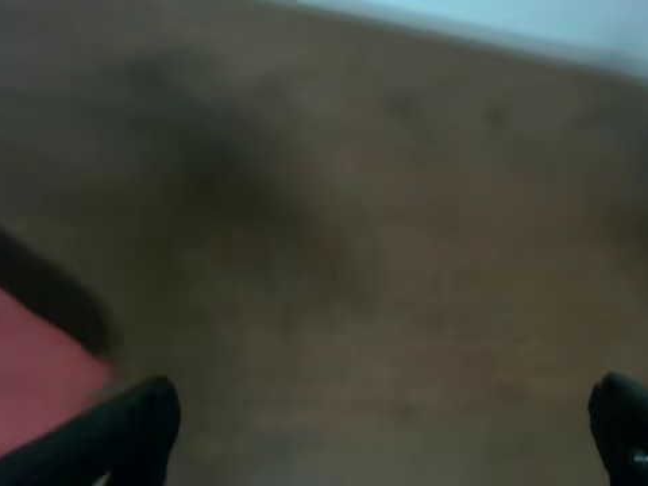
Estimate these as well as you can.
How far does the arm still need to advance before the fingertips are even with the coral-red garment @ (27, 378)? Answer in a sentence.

Along the tool axis, the coral-red garment @ (27, 378) sits beyond the tool tip by 2.9 inches.

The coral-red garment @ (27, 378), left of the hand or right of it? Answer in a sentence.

Compared with the jaws, the coral-red garment @ (27, 378) is off to the left.

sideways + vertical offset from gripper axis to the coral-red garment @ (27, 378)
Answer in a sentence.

To center the coral-red garment @ (27, 378) on the tool axis, the gripper moves 6.2 inches to the left and 2.6 inches down.

